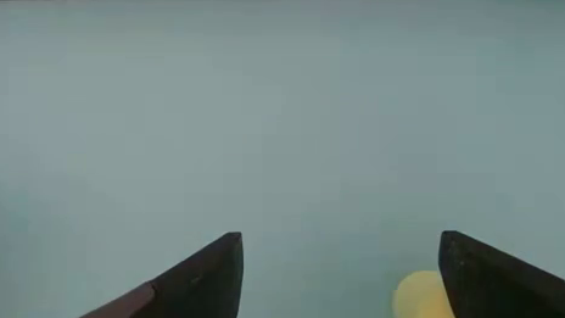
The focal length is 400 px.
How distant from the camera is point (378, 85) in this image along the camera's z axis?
0.17 meters

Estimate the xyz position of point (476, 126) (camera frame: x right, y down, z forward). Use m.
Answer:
(0.080, -0.014, 0.159)

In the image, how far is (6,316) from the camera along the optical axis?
0.18m

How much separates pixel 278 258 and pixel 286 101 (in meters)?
0.07

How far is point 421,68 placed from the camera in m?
0.17

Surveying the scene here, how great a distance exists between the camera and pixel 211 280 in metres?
0.08

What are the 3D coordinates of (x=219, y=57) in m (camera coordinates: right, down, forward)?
(-0.028, -0.046, 0.183)

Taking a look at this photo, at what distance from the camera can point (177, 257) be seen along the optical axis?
0.17 meters

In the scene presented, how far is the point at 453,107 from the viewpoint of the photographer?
0.531 feet

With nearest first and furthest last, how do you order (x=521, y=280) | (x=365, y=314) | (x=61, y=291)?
(x=521, y=280)
(x=365, y=314)
(x=61, y=291)

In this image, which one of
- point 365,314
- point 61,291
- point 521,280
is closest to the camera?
point 521,280

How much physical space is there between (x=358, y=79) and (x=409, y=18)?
0.04 m

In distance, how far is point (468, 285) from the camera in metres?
0.09

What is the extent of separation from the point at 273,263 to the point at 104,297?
0.07 metres

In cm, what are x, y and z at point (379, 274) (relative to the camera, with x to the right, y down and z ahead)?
(3.9, 4.6, 15.4)

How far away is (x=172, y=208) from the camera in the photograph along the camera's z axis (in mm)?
173

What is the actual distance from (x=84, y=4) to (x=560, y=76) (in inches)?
8.52

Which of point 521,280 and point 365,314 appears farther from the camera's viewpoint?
point 365,314

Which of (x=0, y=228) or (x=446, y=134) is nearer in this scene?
(x=446, y=134)

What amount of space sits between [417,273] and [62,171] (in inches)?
6.39

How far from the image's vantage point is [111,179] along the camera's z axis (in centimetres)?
18.0

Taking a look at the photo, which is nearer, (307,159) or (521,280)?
(521,280)

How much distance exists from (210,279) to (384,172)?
0.339 feet
